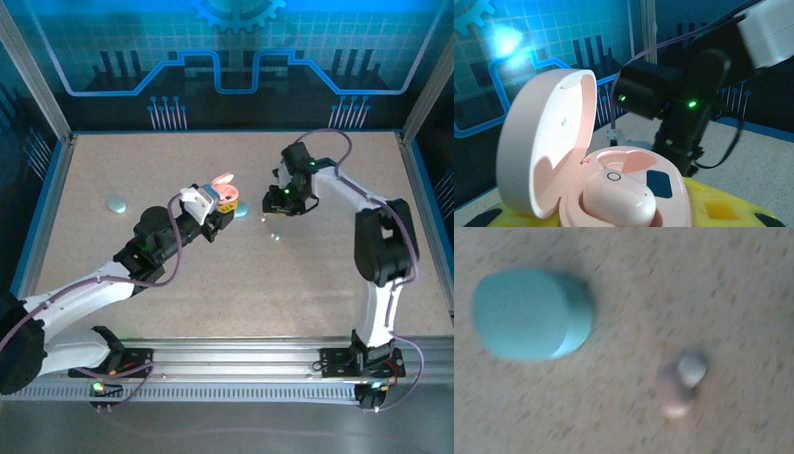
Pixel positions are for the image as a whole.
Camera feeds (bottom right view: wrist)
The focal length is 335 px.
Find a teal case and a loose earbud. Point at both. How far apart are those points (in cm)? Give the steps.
Teal case: pixel (532, 314), depth ≈ 14.5 cm
Loose earbud: pixel (676, 386), depth ≈ 15.3 cm
Offset in the image plane ≈ 7.1 cm
Depth offset = 15.3 - 14.5 = 0.8 cm
Distance = √(offset in the image plane² + depth offset²) = √(7.1² + 0.8²) = 7.1 cm
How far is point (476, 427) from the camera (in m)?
0.22
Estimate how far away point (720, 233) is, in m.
0.13
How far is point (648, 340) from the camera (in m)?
0.15
